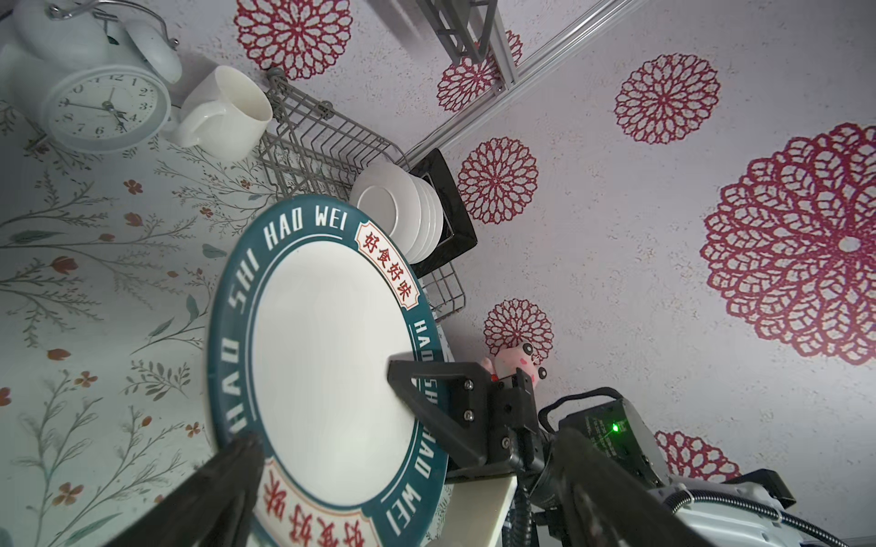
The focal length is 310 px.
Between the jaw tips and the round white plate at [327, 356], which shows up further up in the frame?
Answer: the round white plate at [327, 356]
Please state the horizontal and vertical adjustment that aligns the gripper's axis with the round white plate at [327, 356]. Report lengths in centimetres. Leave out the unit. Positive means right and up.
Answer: [-4.8, -2.3]
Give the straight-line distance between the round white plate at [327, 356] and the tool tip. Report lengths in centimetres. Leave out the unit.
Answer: 8.3
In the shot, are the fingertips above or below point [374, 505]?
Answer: above
